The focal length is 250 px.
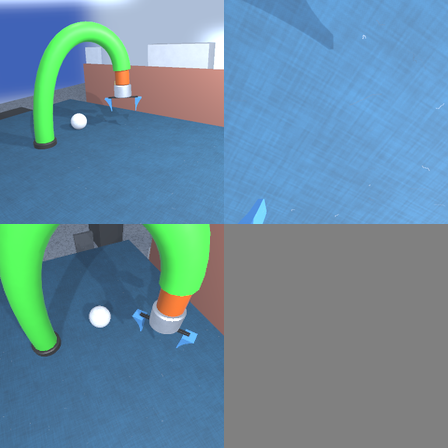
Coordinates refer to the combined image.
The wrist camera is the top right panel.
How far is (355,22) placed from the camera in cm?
16.4

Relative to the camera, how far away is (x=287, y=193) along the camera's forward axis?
0.749 feet

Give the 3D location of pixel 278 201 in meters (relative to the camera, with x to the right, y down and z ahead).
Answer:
(-0.052, 0.081, 0.233)

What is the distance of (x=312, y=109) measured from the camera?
7.55 inches

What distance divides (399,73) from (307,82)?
0.07m

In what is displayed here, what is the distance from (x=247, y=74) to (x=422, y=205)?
7.34 inches

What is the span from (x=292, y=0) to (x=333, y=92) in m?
0.07

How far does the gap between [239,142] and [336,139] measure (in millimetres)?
77

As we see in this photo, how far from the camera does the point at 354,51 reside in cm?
17.2

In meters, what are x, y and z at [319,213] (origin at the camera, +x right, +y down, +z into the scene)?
(-0.015, 0.094, 0.238)

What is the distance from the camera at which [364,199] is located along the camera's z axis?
0.751 ft

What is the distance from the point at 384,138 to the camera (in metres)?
0.20

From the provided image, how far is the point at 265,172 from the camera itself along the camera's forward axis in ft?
0.72

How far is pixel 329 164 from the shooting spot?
0.21m

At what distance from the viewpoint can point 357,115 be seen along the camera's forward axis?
193mm

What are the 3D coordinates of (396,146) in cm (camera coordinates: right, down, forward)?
(4.9, 2.8, 20.4)

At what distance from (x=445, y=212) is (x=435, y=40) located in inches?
6.33
